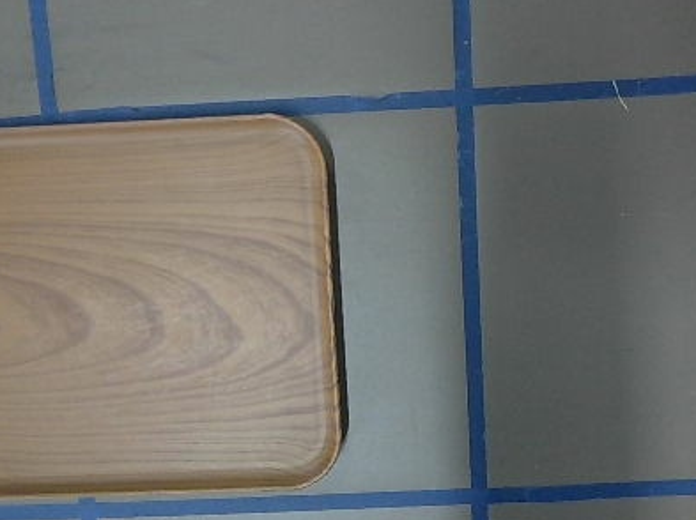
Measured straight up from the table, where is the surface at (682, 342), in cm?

0.0

